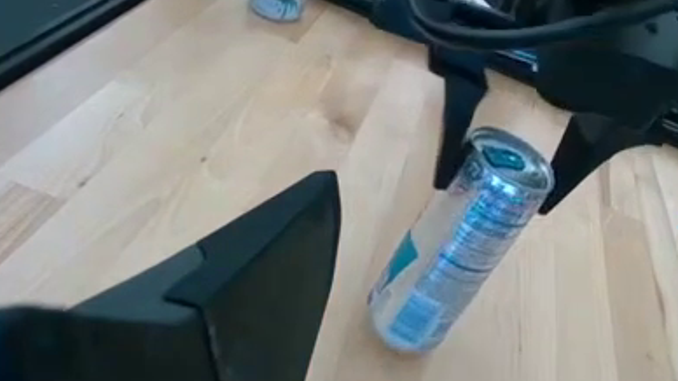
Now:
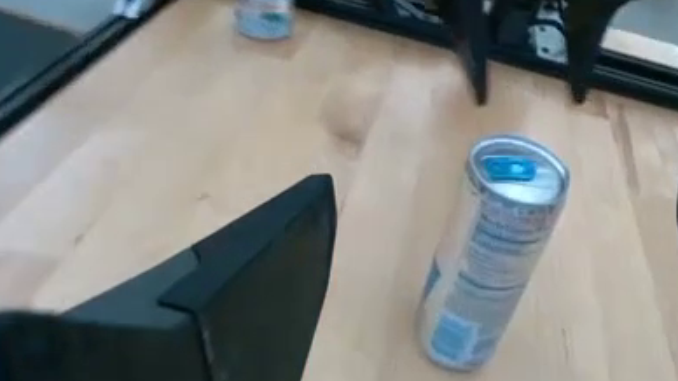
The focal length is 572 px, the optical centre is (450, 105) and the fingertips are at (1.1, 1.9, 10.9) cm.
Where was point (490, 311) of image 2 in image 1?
[461, 294]
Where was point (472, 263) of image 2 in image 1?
[458, 243]
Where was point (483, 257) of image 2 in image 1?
[470, 237]
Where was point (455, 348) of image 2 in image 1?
[416, 330]
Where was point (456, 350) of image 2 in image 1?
[417, 332]
